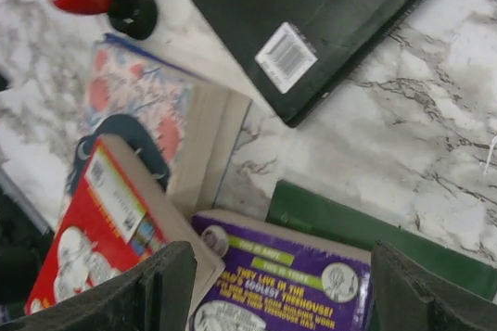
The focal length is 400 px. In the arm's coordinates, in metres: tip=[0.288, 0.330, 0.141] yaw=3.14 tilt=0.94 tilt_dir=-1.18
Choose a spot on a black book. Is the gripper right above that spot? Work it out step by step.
Black book: pixel (299, 24)
Where the gripper would land: (373, 224)
Gap right in the picture: about -0.044 m
Gap up in the picture: about 0.129 m
Picture right, in the arm's axes = (cos(yaw), sin(yaw)) = (cos(3.14), sin(3.14)) = (-1.000, 0.002)
Picture up, in the arm's axes = (-sin(yaw), cos(yaw)) = (-0.002, -1.000)
Move = gap right * picture right + gap up * picture up = -0.044 * (-1.000, 0.002) + 0.129 * (-0.002, -1.000) = (0.044, -0.129) m
Goal = tip + move = (0.288, 0.330) + (0.044, -0.129) = (0.332, 0.201) m
Distance to move = sqrt(0.044^2 + (-0.129)^2) = 0.136 m
Lined up (within 0.02 m)? 0.136 >= 0.02, so no
